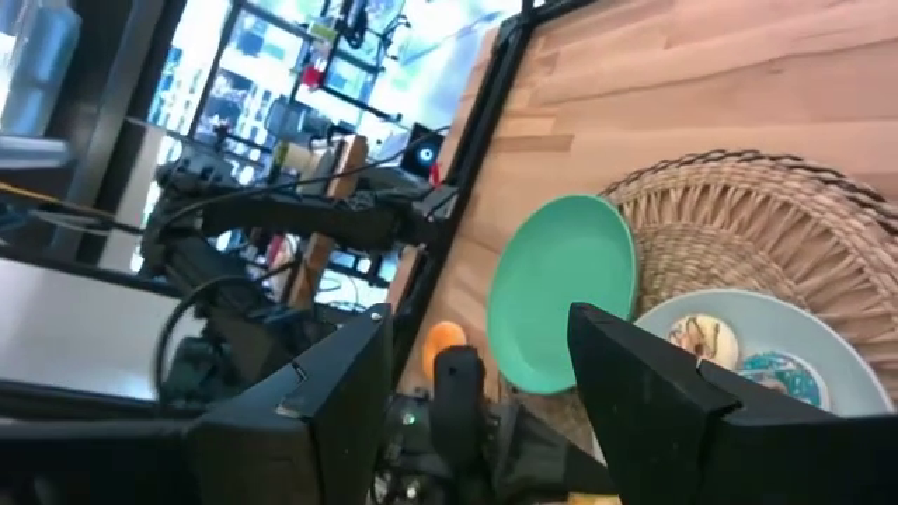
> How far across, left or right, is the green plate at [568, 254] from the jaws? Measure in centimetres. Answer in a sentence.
The lateral shift required before the jaws line up with the green plate at [568, 254] is 11.6 cm right.
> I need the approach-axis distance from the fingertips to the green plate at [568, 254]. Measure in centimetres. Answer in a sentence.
Looking down the gripper's axis, the fingertips are behind the green plate at [568, 254] by 34.7 cm.
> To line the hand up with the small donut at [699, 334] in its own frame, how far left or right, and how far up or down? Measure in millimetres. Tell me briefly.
Shift 164 mm right and 110 mm down.
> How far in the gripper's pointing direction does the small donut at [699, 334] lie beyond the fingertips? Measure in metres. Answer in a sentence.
In the gripper's forward direction, the gap from the tips to the small donut at [699, 334] measures 0.177 m.
